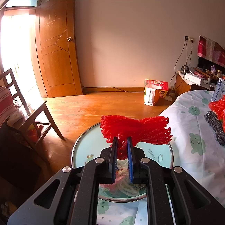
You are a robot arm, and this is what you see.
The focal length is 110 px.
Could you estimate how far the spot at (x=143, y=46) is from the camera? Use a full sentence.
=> In camera coordinates, the spot at (x=143, y=46) has a depth of 1.31 m.
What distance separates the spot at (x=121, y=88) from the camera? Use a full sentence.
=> Seen from the camera, the spot at (x=121, y=88) lies at a depth of 1.75 m.
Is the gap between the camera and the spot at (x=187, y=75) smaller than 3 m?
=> Yes.
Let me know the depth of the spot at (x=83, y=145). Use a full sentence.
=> The camera's distance to the spot at (x=83, y=145) comes out to 0.25 m.
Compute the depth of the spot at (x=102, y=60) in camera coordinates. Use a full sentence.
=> The camera sees the spot at (x=102, y=60) at a depth of 1.52 m.
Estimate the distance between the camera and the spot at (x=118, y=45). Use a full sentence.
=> From the lens, the spot at (x=118, y=45) is about 1.35 m away.
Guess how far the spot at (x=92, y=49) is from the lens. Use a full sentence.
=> Seen from the camera, the spot at (x=92, y=49) lies at a depth of 1.42 m.
